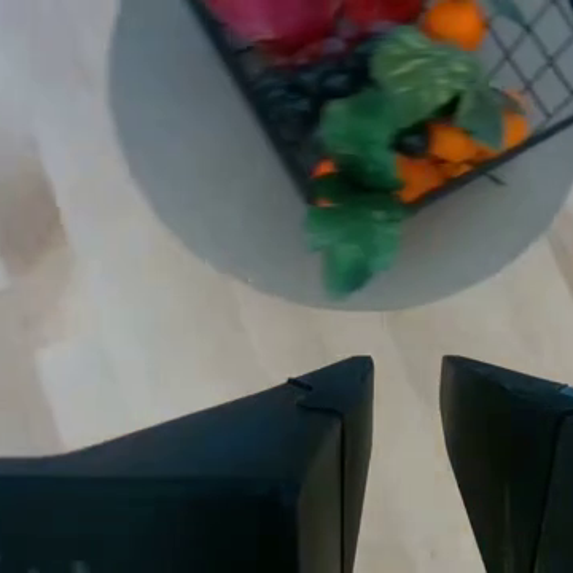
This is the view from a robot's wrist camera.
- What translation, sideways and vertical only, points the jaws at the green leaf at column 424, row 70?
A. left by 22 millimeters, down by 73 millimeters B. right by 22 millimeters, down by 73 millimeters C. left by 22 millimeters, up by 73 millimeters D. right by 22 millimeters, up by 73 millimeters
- D. right by 22 millimeters, up by 73 millimeters
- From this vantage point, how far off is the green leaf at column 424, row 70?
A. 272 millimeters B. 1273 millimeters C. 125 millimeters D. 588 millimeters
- A. 272 millimeters
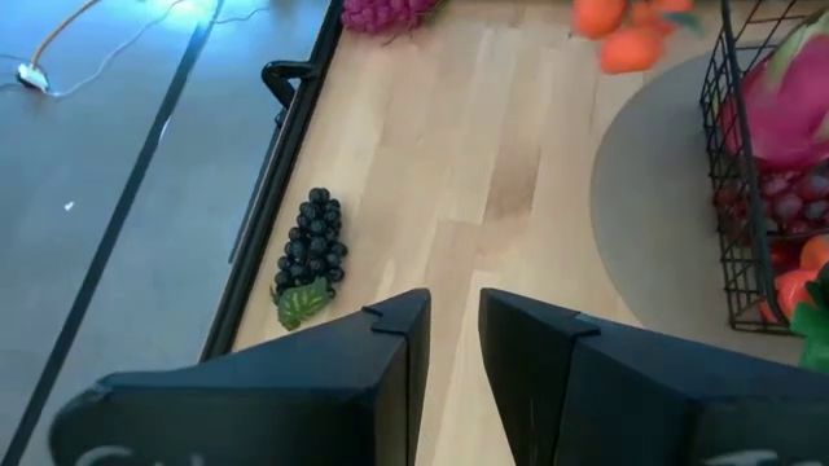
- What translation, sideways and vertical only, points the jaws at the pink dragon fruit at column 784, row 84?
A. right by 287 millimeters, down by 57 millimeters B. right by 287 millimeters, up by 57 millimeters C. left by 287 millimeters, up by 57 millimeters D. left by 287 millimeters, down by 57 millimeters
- B. right by 287 millimeters, up by 57 millimeters
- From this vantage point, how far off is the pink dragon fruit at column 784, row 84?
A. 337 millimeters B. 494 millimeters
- A. 337 millimeters
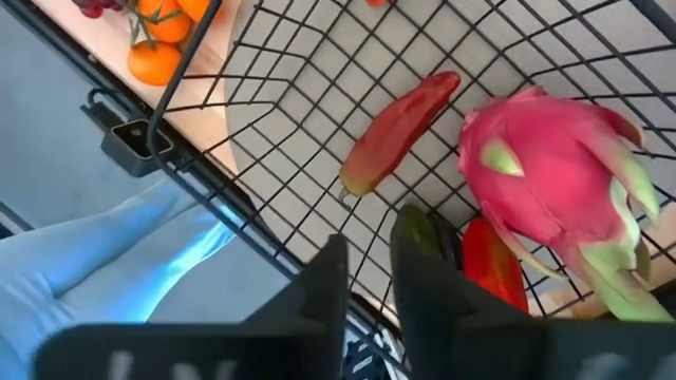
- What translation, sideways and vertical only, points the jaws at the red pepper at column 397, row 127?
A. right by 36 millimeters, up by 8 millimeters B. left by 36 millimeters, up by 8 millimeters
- A. right by 36 millimeters, up by 8 millimeters
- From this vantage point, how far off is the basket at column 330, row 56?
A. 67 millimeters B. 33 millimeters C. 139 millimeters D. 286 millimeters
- D. 286 millimeters
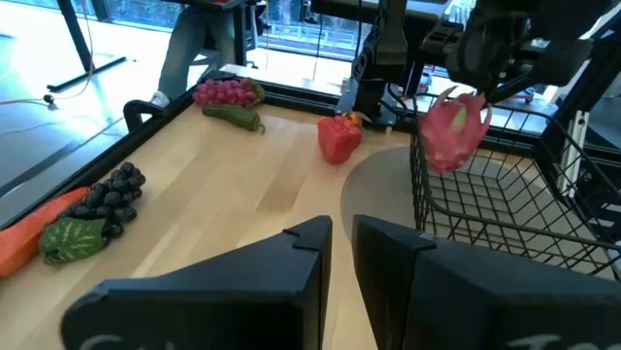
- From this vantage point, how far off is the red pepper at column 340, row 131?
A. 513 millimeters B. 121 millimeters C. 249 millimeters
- A. 513 millimeters
